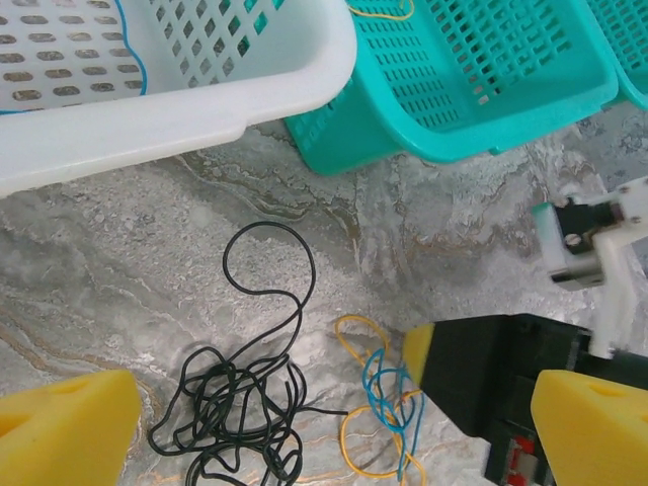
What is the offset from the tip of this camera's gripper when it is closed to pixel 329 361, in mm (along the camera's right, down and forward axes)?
(-1, 32, 132)

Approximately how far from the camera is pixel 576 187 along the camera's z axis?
1.431ft

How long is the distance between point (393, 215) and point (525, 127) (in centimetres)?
10.6

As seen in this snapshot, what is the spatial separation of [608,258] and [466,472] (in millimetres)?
166

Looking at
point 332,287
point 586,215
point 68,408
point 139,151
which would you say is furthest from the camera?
point 332,287

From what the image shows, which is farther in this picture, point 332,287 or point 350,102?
point 332,287

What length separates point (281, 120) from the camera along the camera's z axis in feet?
0.842

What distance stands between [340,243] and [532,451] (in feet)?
0.484

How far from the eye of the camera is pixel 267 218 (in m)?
0.231

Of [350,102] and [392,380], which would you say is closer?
[350,102]

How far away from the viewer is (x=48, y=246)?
6.77 inches

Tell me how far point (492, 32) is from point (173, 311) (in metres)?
0.335

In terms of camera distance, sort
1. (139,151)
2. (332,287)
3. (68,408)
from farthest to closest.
(332,287)
(139,151)
(68,408)

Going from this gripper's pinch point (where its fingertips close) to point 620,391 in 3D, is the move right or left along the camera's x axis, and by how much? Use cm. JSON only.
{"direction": "right", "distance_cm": 5.6}

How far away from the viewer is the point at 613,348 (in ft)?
0.503

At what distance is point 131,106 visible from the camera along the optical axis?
97mm

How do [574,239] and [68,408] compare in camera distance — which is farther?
[574,239]

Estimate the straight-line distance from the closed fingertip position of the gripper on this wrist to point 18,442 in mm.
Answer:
59

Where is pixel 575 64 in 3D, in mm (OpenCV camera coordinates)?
(189, -137, 300)

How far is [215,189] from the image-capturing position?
22.0cm

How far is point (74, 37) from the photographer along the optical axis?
0.194 m

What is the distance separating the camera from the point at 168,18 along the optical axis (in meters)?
0.198

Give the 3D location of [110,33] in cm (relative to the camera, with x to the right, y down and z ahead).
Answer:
(-11.3, -10.9, 20.3)

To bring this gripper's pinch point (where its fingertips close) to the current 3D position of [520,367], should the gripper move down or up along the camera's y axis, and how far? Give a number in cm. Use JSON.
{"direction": "down", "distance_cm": 1.9}

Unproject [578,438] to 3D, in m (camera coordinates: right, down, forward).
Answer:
(0.049, 0.039, 0.078)

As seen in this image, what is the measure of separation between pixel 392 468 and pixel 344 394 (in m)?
0.051

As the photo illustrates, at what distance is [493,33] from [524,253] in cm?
19.0
